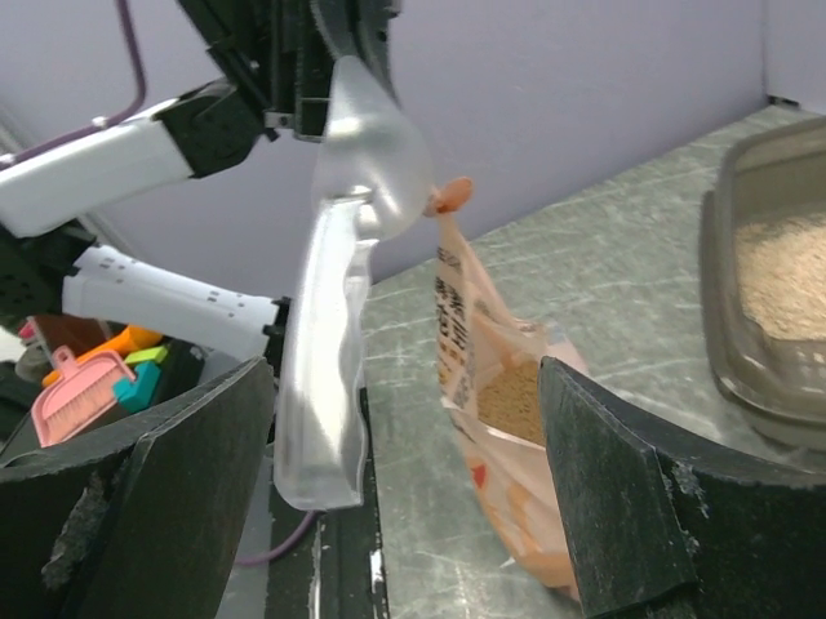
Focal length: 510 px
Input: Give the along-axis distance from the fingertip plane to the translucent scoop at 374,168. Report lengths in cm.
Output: 9.2 centimetres along the approach axis.
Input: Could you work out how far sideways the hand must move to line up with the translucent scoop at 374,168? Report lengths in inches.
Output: From here, 0.6 inches to the left.
